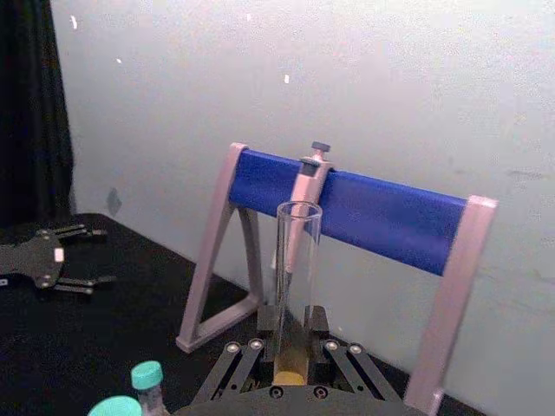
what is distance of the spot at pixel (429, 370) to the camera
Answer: 28.7 centimetres
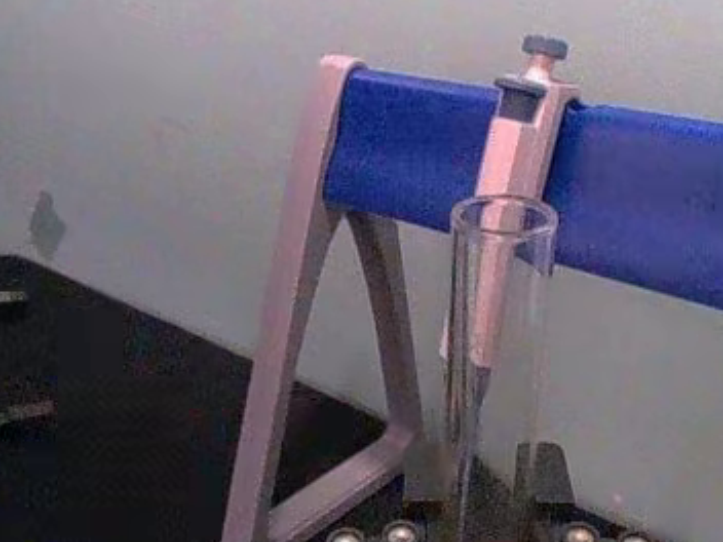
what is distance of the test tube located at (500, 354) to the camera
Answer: 12.6 centimetres
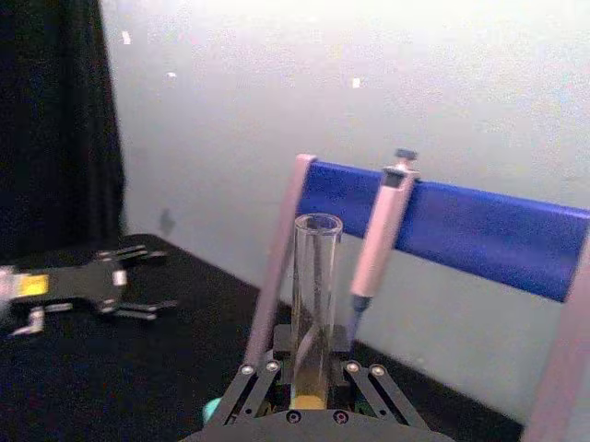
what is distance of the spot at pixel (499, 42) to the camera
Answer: 35.7 centimetres
